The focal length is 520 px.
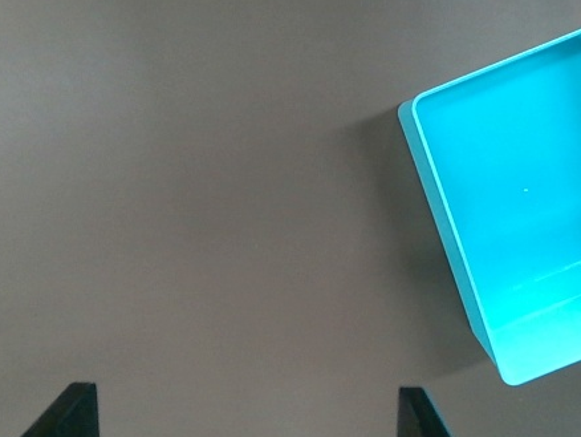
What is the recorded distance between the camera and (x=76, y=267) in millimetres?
504

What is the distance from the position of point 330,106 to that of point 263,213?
0.397ft

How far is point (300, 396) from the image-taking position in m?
0.552

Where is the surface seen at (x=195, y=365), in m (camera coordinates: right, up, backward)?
(-0.099, -0.153, -0.535)

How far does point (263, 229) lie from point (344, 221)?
8.1cm

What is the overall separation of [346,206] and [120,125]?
0.230 m

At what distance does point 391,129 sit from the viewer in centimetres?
50.1

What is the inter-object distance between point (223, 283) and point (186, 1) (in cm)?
26.9

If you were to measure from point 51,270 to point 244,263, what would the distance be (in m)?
0.191

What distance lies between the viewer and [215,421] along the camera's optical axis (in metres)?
0.552

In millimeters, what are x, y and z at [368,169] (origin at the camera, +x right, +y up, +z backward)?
(76, 49, -507)

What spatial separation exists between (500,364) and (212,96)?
364 millimetres

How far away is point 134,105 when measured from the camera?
0.472 m

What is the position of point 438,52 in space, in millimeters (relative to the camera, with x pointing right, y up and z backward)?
(142, 159, -490)

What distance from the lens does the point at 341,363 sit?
54.9 centimetres

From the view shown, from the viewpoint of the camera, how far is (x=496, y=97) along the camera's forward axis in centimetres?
50.9

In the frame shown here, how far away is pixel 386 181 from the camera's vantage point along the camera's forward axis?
513 millimetres

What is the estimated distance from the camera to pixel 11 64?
0.460 meters
